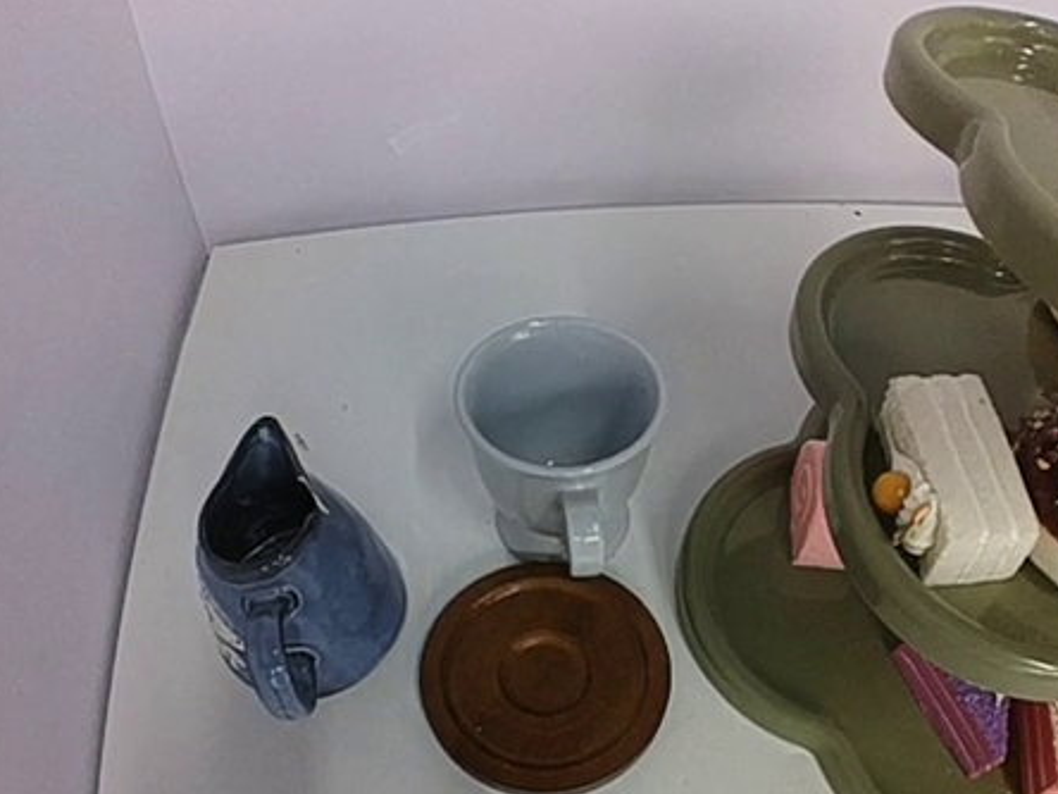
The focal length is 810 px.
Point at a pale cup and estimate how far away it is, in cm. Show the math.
Position in the image: (561, 430)
Edges: (513, 556), (581, 317)
Size in the image = √((581 - 513)² + (556 - 317)²) = 248 px
Physical size ≈ 11.8 cm
Distance = focal length × physical size / size in the image = 810 × 11.8 / 248 = 38.5 cm
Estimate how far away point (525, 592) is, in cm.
36.7
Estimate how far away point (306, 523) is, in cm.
30.1
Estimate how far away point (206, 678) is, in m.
0.348
